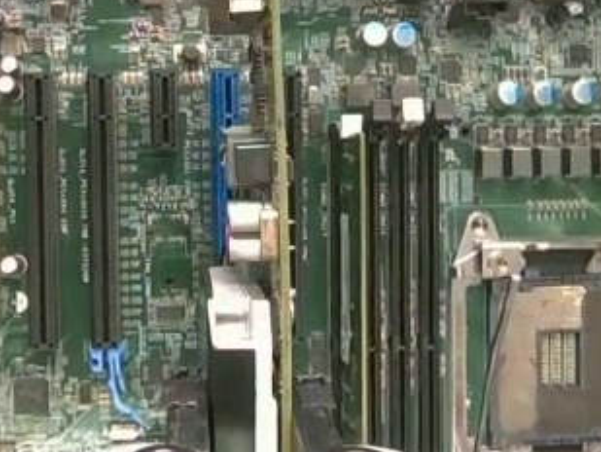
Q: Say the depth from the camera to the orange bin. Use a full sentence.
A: I don't see any orange bin in this image.
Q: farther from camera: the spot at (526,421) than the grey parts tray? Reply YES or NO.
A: I'd need a view that shows the grey parts tray, and this one doesn't.
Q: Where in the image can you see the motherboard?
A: (125,24)
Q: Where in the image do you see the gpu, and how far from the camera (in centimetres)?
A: (242,365), 13.3 cm
